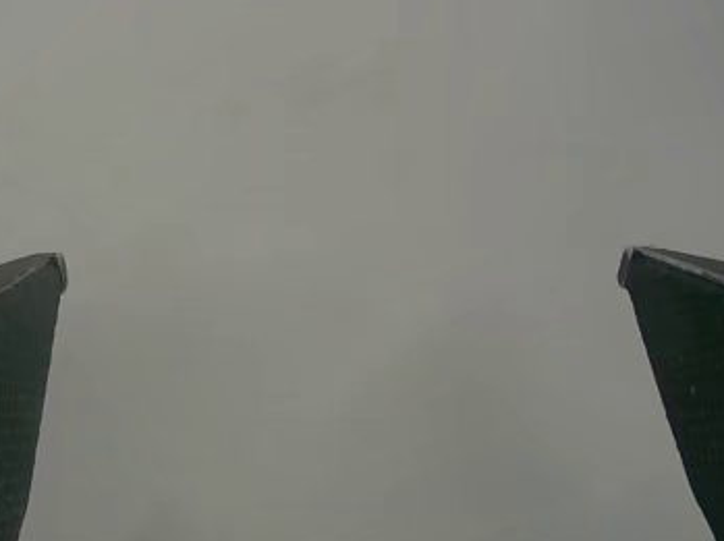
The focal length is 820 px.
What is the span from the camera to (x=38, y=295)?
0.09 m

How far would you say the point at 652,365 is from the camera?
103mm

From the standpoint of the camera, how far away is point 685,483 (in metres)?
0.09

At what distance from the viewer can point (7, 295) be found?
0.257ft

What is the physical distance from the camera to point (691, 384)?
93 mm

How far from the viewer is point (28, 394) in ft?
0.27
